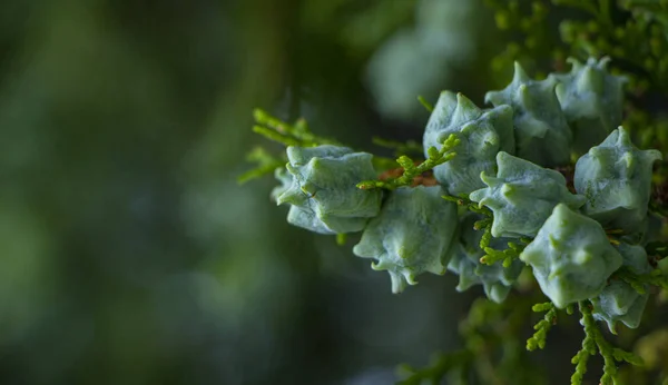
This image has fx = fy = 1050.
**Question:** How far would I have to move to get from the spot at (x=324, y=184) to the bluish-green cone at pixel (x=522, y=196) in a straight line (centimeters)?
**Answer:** 3.0 centimetres.

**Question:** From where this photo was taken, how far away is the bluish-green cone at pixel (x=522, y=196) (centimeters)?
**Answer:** 15.2 centimetres.

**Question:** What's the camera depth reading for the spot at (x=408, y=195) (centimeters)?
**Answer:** 16.7 centimetres.

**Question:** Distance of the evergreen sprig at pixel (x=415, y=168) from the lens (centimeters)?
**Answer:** 16.3 centimetres.

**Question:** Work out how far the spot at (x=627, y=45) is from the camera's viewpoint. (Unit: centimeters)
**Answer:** 20.8 centimetres.

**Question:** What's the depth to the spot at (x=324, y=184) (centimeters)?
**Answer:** 16.0 centimetres.

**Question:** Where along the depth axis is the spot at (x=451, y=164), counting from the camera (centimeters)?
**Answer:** 16.5 centimetres.

